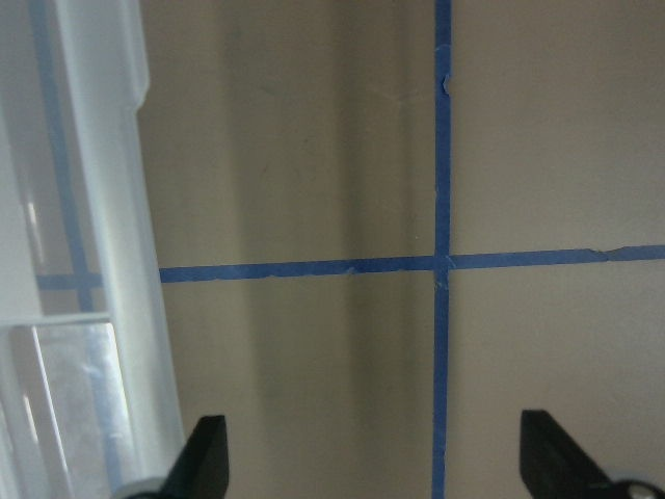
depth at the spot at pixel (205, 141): 299 mm
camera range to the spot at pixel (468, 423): 355 mm
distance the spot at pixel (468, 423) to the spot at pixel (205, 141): 270 mm
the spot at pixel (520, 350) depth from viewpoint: 344 mm
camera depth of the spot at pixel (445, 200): 315 mm
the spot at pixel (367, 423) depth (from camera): 351 mm
